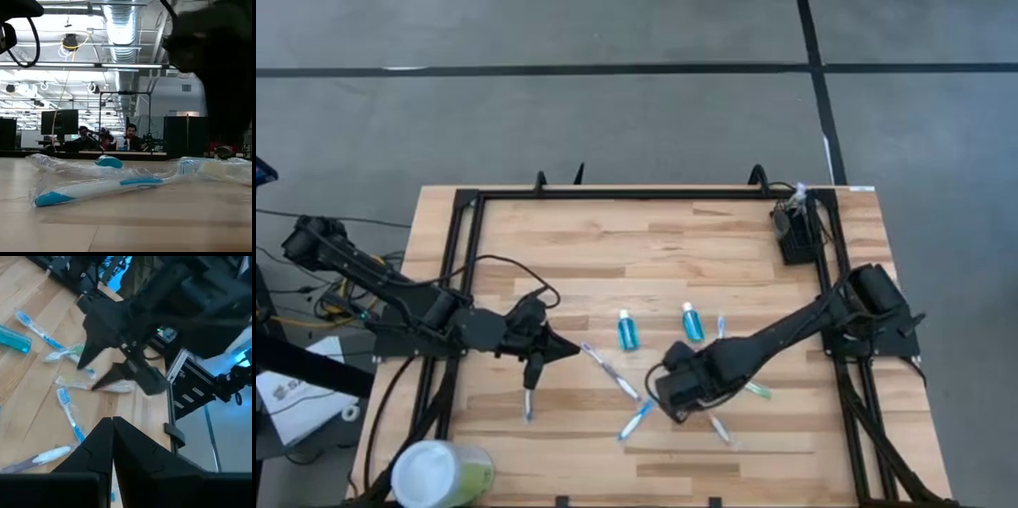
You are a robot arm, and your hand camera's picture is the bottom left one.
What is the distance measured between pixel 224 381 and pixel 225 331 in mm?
606

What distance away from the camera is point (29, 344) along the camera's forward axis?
36.1 centimetres

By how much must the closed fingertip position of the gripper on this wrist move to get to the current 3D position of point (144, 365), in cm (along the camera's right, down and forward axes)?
(2.9, -4.2, 19.6)

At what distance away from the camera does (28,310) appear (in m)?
0.440

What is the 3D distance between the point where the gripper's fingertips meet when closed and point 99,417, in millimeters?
295

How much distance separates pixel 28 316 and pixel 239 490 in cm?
46.5

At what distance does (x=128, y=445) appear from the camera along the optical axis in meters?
0.076

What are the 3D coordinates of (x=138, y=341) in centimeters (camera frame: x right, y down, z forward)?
(1.6, -5.3, 30.6)

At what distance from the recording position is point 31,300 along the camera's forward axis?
0.468 metres

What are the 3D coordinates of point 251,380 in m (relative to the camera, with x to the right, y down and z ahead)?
(0.377, -0.003, 0.750)

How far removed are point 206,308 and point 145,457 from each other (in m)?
0.199

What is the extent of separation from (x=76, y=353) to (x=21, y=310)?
138mm

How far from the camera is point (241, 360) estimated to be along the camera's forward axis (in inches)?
175.70

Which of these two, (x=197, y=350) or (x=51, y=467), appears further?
(x=51, y=467)

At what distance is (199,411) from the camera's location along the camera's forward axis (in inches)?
105.63

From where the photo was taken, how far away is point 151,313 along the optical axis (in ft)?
0.940

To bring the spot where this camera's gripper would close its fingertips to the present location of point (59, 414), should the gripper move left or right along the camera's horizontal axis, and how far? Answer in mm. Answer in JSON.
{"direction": "left", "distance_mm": 98}

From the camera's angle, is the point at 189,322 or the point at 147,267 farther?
the point at 147,267

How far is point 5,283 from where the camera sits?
0.442 meters

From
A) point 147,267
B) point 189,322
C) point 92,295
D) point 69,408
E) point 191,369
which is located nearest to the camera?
point 189,322

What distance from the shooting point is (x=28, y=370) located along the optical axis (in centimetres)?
35.3

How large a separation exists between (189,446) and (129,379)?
6.600 feet

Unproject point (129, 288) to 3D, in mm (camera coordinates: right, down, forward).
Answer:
(23, -886, 2179)

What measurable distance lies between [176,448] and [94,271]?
1.674 ft

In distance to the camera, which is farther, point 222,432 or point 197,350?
point 222,432

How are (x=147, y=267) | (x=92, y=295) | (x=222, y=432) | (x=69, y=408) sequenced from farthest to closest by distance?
(x=222, y=432), (x=147, y=267), (x=92, y=295), (x=69, y=408)

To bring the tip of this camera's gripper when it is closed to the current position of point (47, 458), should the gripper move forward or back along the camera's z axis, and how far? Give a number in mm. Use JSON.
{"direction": "forward", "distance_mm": 173}
